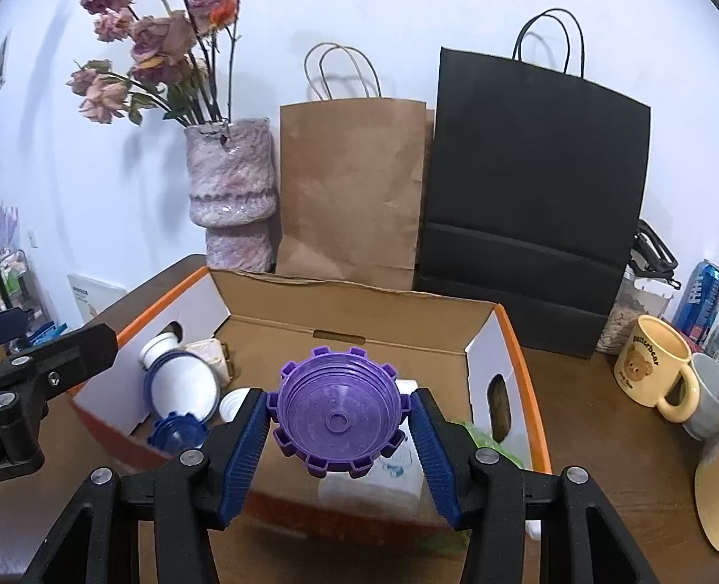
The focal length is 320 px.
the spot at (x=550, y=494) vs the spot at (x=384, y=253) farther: spot at (x=384, y=253)
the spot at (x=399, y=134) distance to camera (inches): 14.0
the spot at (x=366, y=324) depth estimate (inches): 13.5
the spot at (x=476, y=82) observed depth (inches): 10.4
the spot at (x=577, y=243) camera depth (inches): 11.7
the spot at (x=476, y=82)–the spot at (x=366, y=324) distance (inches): 11.2
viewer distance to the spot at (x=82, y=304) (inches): 33.7
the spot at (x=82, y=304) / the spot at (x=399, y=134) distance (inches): 46.8
